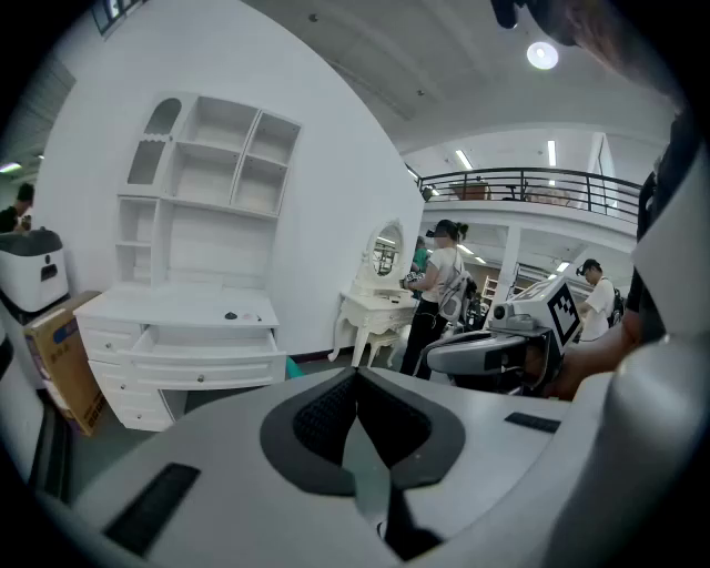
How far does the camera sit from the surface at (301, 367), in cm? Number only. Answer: 146.6
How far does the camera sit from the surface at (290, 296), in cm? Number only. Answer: 133.6
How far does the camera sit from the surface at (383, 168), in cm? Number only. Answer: 153.7
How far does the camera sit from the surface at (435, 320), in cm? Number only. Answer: 120.6
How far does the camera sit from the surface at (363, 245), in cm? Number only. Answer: 163.9
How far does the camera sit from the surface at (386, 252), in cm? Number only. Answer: 189.3
